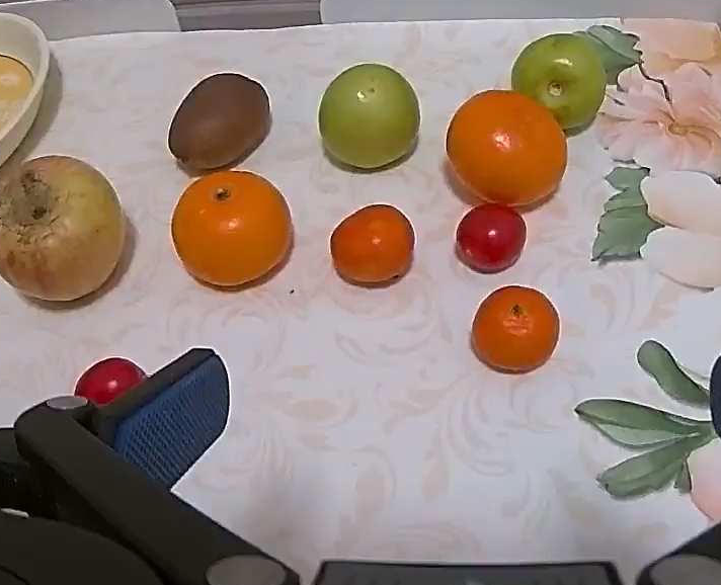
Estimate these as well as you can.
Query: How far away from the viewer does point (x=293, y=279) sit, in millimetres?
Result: 370 mm or so.
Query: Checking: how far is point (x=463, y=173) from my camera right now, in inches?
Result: Roughly 14.4 in.
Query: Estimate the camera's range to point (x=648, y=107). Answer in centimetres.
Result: Maybe 41.4 cm.
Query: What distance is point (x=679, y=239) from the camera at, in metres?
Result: 0.355 m from the camera.
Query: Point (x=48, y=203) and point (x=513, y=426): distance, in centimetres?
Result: Approximately 23.5 cm.
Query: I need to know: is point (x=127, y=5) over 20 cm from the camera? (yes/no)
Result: yes
